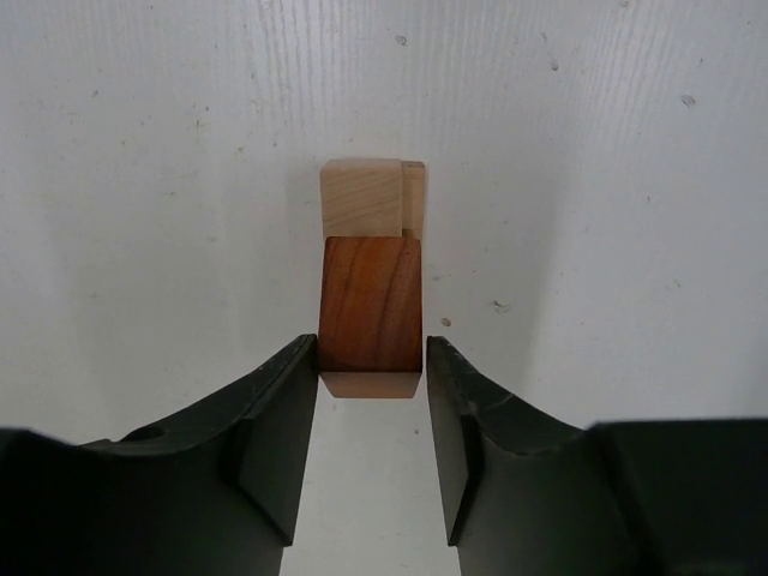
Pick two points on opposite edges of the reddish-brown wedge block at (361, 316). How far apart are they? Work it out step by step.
Actual size: about 3.0 cm
Opposite edges: (320, 316), (420, 316)
Apparent size = 420 - 320 = 100 px
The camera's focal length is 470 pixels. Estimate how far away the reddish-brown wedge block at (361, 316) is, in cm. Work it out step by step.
Distance from the camera = focal length * actual size / apparent size = 470 * 3.0 / 100 = 14.1 cm
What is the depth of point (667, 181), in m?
0.212
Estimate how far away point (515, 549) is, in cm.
6.1
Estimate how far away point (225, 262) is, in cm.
22.7
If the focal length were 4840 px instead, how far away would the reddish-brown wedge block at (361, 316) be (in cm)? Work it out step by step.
Distance from the camera = focal length * actual size / apparent size = 4840 * 3.0 / 100 = 145.2 cm
